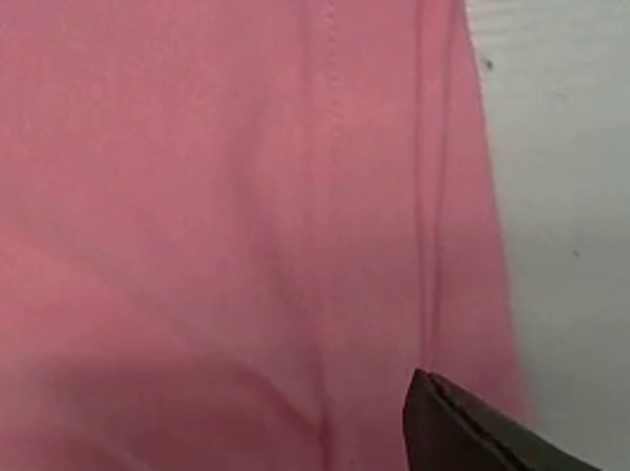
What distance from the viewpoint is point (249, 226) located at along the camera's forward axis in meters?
0.202

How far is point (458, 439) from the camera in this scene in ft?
0.409

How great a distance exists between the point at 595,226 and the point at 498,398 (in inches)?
1.66

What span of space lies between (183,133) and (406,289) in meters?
0.059

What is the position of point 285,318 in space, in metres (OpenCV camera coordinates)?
(-0.007, 0.018, 0.205)

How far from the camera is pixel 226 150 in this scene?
0.200 metres

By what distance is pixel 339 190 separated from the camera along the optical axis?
7.95 inches

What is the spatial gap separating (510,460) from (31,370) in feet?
0.428

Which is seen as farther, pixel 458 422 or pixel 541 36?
pixel 541 36

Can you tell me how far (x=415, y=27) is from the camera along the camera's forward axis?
0.199 m

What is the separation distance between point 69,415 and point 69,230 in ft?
0.140

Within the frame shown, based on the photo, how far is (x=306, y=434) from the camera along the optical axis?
20.7 centimetres

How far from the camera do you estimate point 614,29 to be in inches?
7.87

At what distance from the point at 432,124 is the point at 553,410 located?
6.8 centimetres

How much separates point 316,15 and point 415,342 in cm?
7.3

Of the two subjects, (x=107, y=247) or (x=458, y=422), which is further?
(x=107, y=247)

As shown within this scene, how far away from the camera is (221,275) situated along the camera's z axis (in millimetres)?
203

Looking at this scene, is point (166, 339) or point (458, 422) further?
point (166, 339)

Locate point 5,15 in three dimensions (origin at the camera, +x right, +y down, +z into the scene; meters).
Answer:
(-0.067, -0.048, 0.196)

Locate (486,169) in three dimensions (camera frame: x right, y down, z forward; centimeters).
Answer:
(3.5, -1.4, 20.2)

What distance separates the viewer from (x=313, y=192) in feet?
0.662
